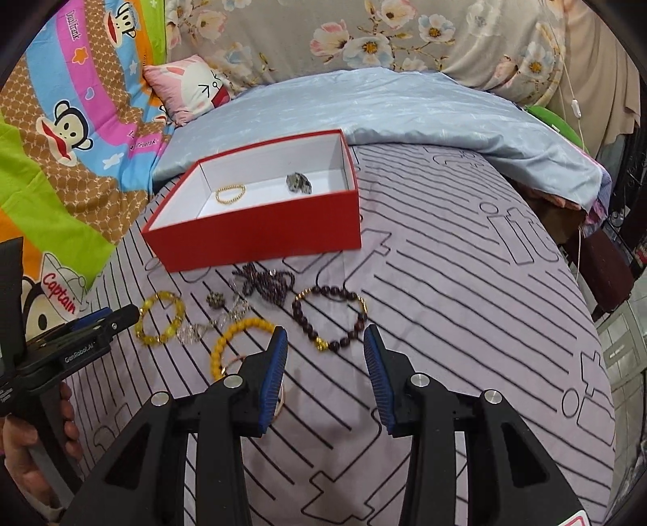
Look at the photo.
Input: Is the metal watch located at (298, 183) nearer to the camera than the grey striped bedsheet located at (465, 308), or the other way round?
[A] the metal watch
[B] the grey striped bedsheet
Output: [B] the grey striped bedsheet
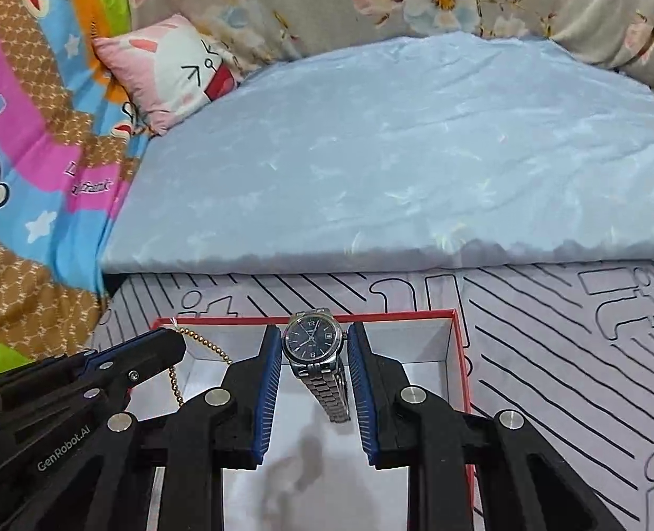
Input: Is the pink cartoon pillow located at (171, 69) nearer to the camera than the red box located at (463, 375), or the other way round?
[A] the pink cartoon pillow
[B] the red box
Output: [B] the red box
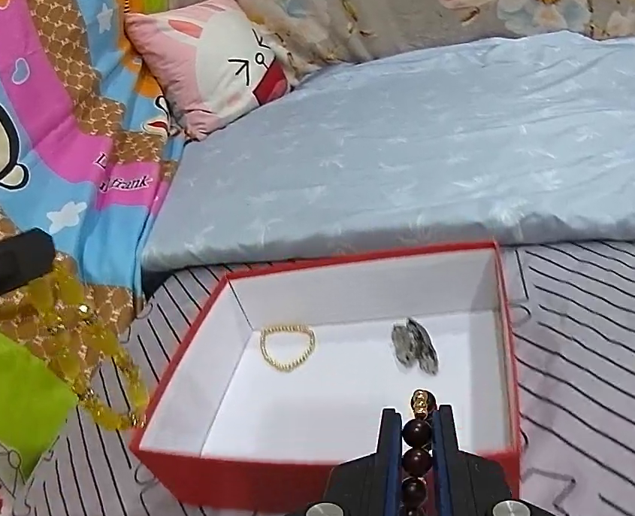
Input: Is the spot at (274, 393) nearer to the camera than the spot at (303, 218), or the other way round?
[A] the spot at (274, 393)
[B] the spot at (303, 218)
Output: [A] the spot at (274, 393)
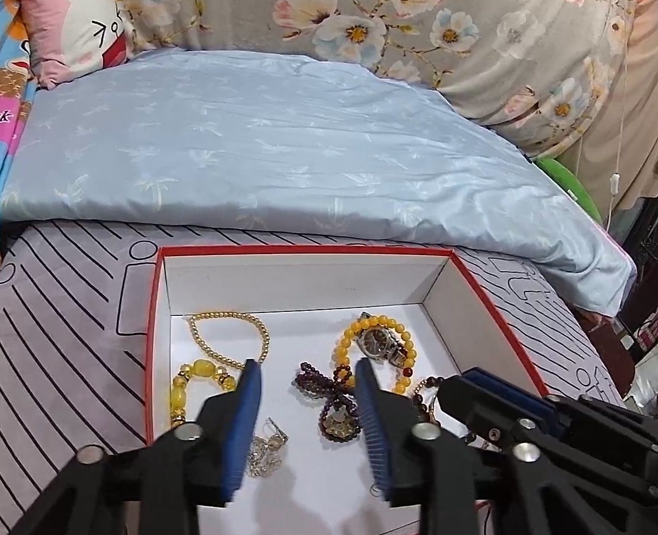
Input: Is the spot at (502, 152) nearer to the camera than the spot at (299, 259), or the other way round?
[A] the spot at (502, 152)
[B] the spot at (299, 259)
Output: [B] the spot at (299, 259)
